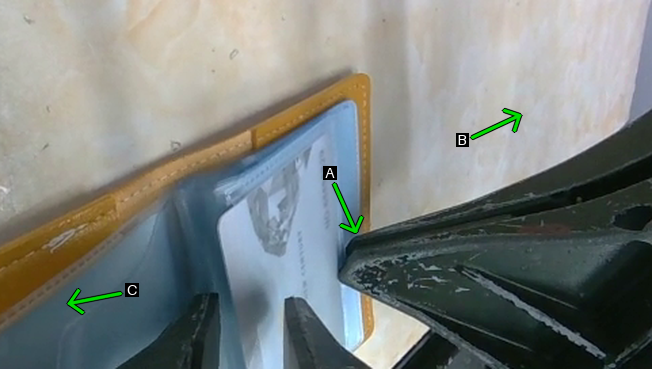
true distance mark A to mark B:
181 mm
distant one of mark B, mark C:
mark B
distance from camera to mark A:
198 mm
